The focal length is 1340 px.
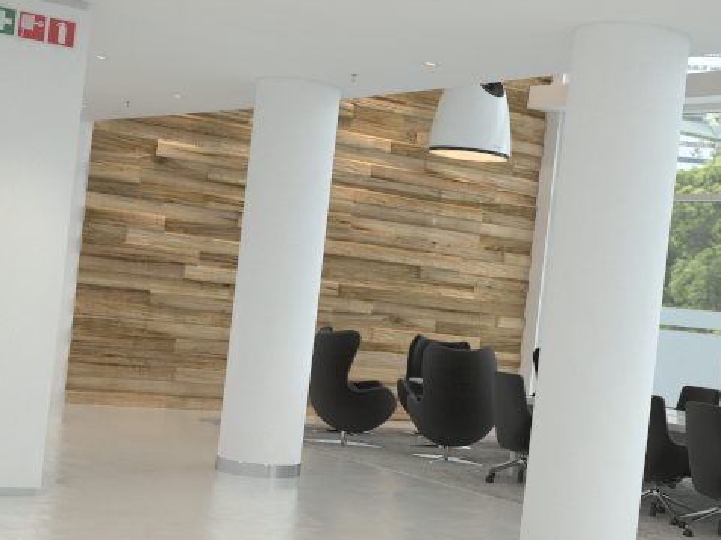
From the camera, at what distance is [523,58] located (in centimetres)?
865

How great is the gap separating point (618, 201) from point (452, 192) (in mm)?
10175

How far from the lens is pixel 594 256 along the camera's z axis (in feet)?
23.8

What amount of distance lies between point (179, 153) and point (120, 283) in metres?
1.62

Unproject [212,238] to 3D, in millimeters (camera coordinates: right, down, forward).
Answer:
(-1694, -362, 15796)

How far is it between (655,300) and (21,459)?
4010 millimetres

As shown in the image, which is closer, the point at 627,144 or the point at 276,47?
the point at 627,144

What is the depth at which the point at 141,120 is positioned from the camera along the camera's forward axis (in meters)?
15.3

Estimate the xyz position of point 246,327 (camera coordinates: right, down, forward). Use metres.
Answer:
(-0.88, 0.45, 10.51)

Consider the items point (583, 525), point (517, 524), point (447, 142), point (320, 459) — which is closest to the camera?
point (583, 525)

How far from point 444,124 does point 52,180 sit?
6.02 m

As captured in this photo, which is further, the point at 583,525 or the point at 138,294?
the point at 138,294

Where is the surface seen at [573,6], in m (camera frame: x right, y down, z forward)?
(1.13, -1.40, 7.11)

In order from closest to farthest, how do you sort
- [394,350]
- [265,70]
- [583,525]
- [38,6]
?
[583,525] → [38,6] → [265,70] → [394,350]

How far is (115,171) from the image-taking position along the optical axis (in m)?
15.2

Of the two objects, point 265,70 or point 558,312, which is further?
point 265,70

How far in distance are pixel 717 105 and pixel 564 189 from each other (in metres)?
9.13

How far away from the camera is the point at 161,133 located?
50.7 ft

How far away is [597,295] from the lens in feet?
23.8

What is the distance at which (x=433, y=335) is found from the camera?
1733cm

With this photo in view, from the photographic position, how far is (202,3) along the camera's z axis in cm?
824

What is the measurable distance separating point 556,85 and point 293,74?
25.9 feet

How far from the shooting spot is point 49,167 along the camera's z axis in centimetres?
852
